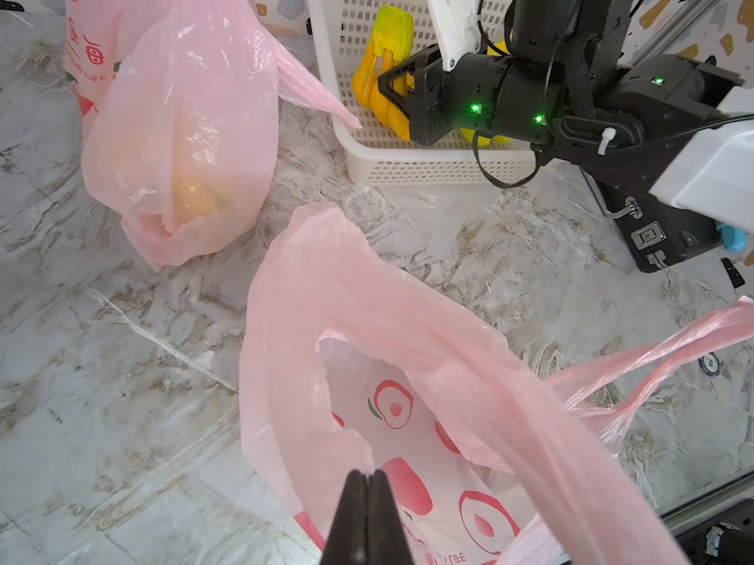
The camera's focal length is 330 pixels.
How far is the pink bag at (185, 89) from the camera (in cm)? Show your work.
Real span: about 17.4 cm
Opposite edges: (85, 183), (258, 23)
Span in the image = sqrt((258 - 85)^2 + (183 - 23)^2) = 236 px
Depth = focal length * real span / span in the image = 330 * 17.4 / 236 = 24.3 cm
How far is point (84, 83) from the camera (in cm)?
28.1
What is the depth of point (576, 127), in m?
0.236
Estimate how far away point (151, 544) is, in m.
0.288
